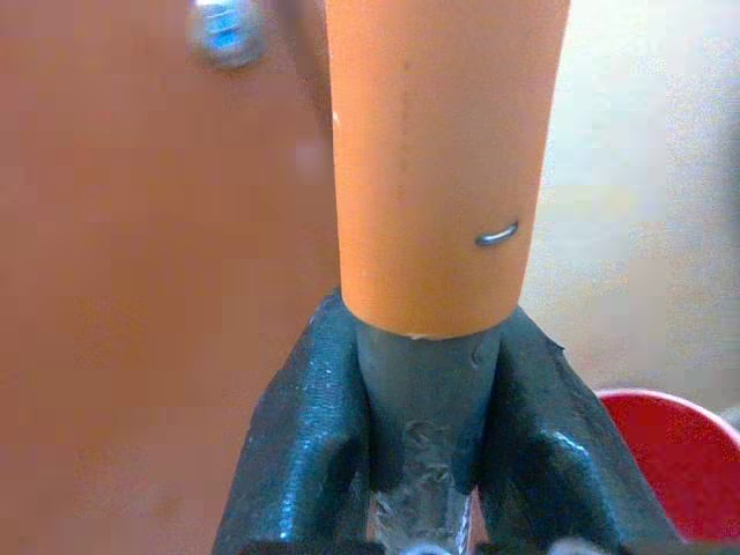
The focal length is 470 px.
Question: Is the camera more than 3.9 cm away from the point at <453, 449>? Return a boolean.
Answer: True

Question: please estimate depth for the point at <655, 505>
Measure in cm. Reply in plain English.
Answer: That's 5.6 cm.

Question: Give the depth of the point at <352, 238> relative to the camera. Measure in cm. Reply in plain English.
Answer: Looks like 6.0 cm.

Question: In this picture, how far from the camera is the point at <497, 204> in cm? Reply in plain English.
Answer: 5.6 cm, roughly.

